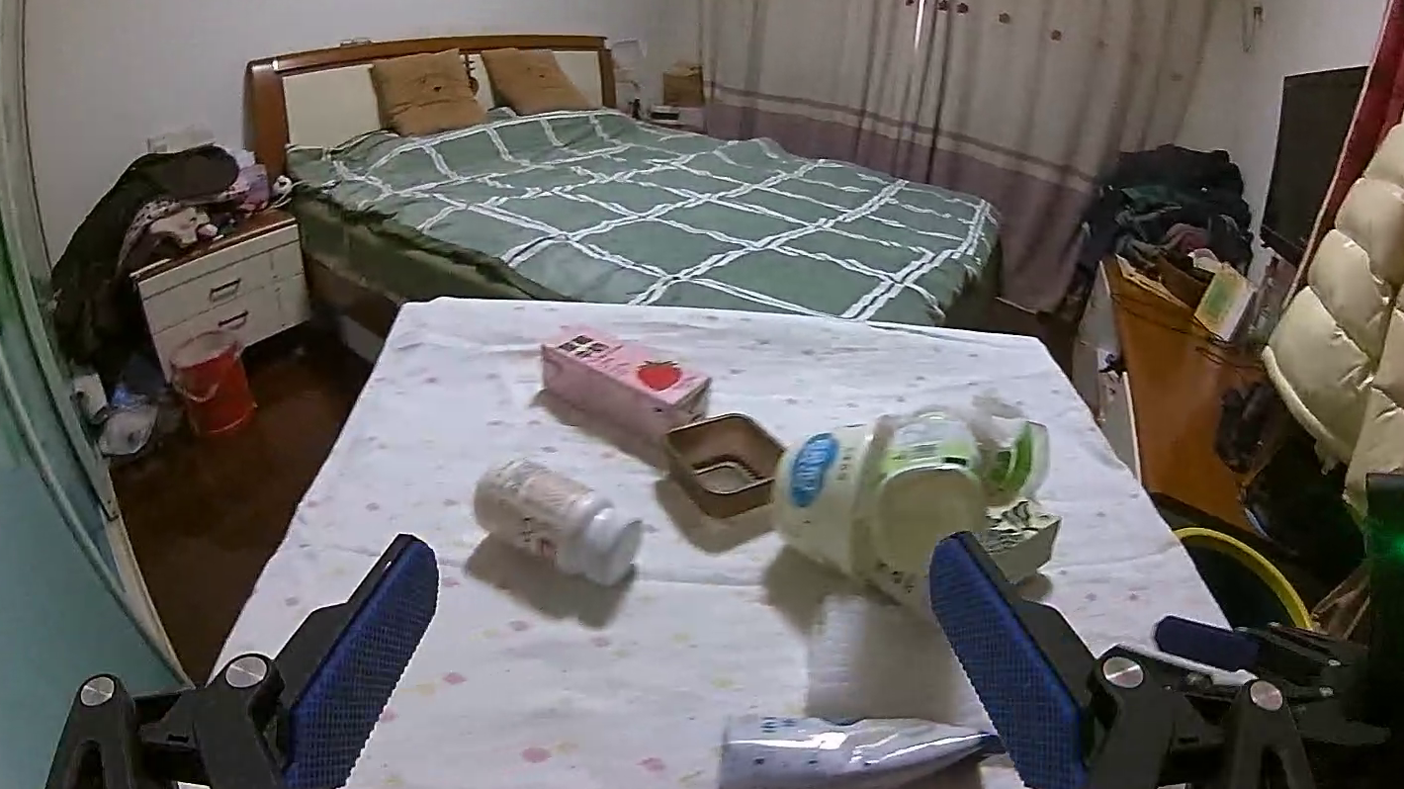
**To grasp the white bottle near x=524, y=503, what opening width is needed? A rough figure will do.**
Around 4 cm

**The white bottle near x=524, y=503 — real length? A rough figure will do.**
Around 9 cm

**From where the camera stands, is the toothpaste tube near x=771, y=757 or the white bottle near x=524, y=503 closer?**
The toothpaste tube

